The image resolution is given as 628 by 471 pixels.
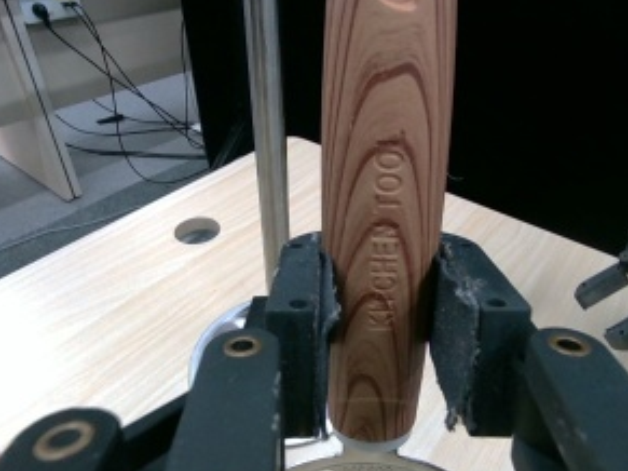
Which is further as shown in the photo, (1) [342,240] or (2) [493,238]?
(2) [493,238]

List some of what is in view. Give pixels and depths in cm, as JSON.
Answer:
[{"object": "wooden handle", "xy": [385, 195], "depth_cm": 9.0}]

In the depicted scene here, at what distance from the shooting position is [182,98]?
206.4cm

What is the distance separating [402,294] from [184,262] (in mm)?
412

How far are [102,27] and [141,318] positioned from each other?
1.387m

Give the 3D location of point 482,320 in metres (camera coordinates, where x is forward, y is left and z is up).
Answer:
(0.075, -0.027, -0.014)

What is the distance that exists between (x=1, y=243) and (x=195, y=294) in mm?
1350

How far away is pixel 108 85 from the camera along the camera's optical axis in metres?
1.583

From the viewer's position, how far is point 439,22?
0.082 metres

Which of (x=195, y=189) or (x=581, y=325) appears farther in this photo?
(x=195, y=189)

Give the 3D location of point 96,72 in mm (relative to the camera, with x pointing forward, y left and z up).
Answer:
(1535, 697, 522)

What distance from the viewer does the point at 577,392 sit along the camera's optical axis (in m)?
0.059

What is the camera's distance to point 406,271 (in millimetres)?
95

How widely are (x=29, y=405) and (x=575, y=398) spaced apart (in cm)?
39.3

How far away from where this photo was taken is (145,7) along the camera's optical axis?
1568 millimetres

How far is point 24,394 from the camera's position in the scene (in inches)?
14.09

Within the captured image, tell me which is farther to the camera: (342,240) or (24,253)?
(24,253)

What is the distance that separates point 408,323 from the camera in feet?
0.332
